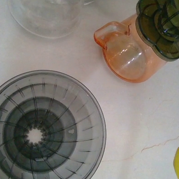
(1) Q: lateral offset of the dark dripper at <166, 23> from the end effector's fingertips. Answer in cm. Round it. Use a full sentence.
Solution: Taken left-right from the claw, the dark dripper at <166, 23> is located 10 centimetres right.
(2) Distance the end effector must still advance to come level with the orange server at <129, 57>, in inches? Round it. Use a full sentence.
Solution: Measured along the approach axis, the fingertips are short of the orange server at <129, 57> by 7 inches.
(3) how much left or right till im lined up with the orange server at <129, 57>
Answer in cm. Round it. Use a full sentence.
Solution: Centering the tool tip on the orange server at <129, 57> calls for a sideways translation of 7 centimetres right.
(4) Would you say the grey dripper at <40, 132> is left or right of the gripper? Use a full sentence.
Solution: From the hand's current position, the grey dripper at <40, 132> is to the left.
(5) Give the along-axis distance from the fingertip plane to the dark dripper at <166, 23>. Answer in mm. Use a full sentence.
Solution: The gripper's remaining advance to be level with the dark dripper at <166, 23> is 153 millimetres.
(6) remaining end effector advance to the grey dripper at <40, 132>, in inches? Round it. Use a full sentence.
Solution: The approach depth from the fingertips to the grey dripper at <40, 132> is about 4 inches.
